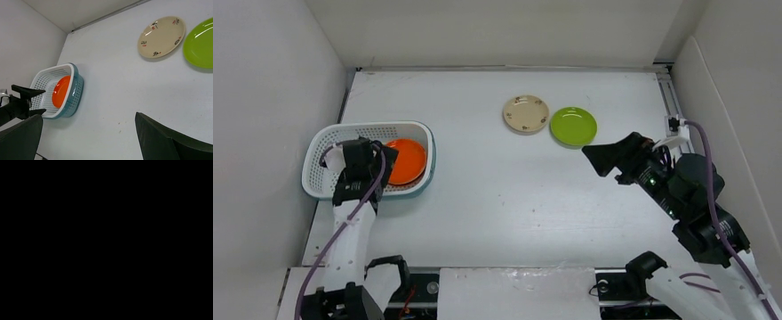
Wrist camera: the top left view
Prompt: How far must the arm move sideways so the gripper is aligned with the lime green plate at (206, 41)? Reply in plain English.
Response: Measured left/right from the fingertips, the lime green plate at (206, 41) sits 29.4 centimeters right.

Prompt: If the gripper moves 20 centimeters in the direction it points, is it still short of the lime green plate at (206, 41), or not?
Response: Yes

